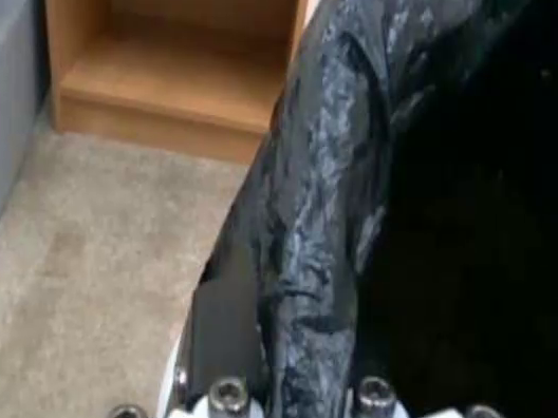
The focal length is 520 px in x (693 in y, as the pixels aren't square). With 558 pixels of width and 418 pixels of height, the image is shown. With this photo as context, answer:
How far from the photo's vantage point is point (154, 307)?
64.0 centimetres

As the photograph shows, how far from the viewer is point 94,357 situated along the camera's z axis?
1.877ft

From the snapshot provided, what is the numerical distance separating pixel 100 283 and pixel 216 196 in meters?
0.231

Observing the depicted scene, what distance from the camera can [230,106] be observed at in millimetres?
874

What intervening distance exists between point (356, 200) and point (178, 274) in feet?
1.976

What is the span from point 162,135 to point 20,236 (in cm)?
27.5

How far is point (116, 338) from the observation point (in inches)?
23.51

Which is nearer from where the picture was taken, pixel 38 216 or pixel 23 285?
pixel 23 285

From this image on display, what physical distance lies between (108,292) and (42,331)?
0.091m

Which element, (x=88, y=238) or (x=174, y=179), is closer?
(x=88, y=238)

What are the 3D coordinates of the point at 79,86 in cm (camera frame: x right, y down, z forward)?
(-33.0, -15.3, 83.7)

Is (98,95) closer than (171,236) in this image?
No

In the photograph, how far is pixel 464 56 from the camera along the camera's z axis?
12.2cm

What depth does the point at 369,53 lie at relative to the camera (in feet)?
0.365

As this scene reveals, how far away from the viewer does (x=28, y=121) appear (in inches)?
30.65

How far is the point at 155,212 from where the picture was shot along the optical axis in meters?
0.765

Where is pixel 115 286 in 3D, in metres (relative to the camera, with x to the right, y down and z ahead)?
(-0.214, 0.076, 0.652)

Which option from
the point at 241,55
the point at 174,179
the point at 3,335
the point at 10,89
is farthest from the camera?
the point at 241,55

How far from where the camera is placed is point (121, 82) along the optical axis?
2.849ft

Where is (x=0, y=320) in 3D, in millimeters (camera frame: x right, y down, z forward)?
(-334, 99, 578)

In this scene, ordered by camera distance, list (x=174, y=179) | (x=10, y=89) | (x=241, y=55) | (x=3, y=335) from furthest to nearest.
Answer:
1. (x=241, y=55)
2. (x=174, y=179)
3. (x=10, y=89)
4. (x=3, y=335)

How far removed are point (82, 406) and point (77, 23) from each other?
550 millimetres
